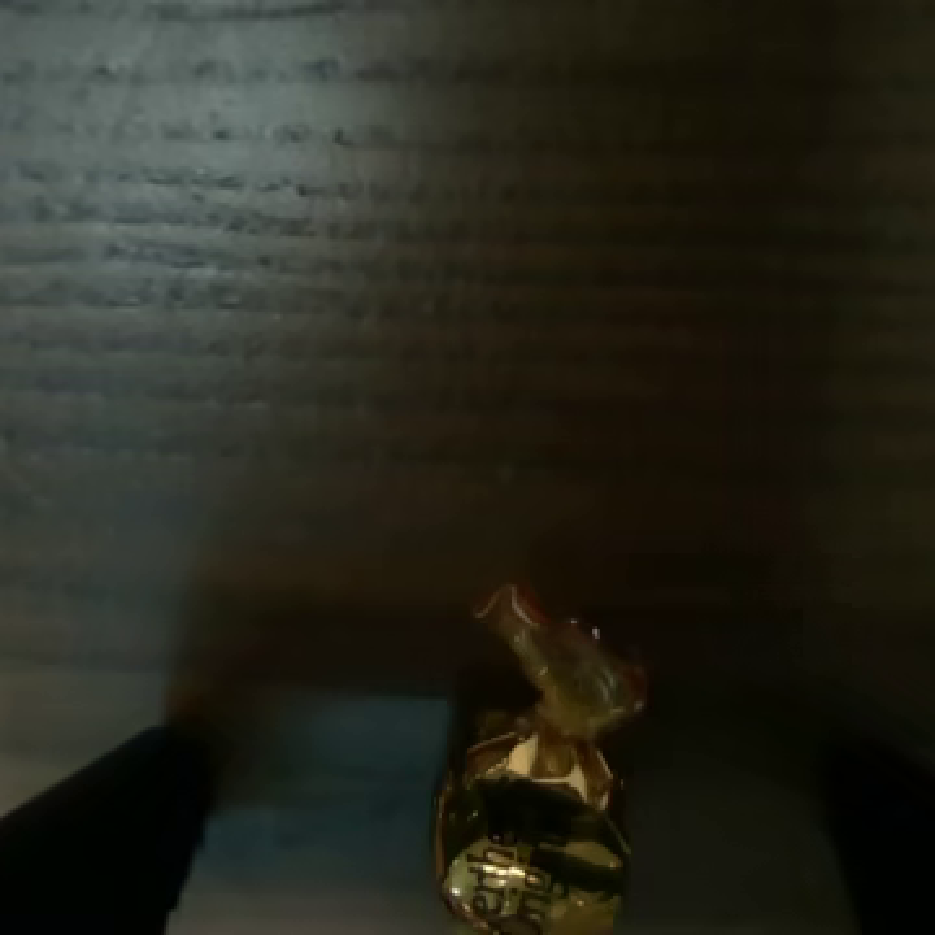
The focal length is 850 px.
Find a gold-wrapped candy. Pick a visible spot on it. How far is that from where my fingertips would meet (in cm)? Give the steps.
Where the fingertips would meet: at (527, 737), depth ≈ 9.9 cm
Gold-wrapped candy: at (533, 845), depth ≈ 8.1 cm
Forward = object depth - fingertip depth = 8.1 - 9.9 = -1.8 cm
Right of the fingertips ≈ 0.0 cm
Down from the fingertips ≈ 0.5 cm
Total distance = sqrt(forward^2 + right^2 + down^2) = sqrt((-1.8)^2 + 0.0^2 + 0.5^2) = 1.9 cm
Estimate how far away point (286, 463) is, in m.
0.082
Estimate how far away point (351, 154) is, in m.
0.074
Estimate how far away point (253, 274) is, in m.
0.077
